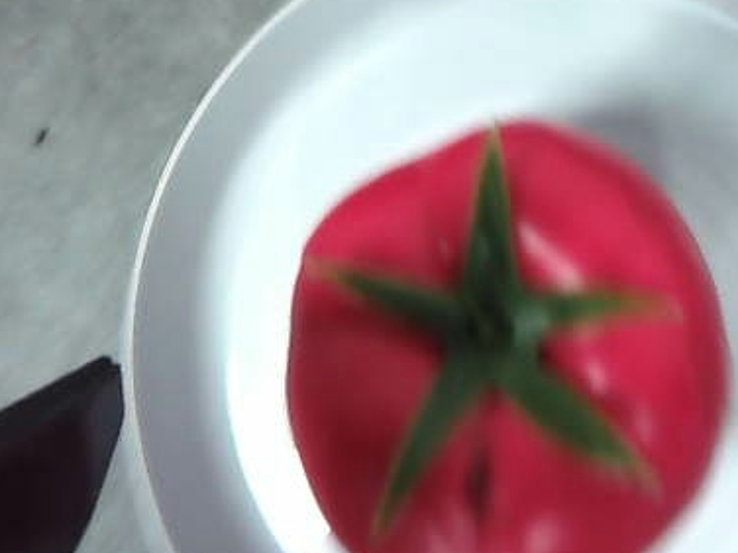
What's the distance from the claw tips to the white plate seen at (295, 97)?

About 0.102 m

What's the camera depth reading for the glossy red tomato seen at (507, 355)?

About 0.134 m

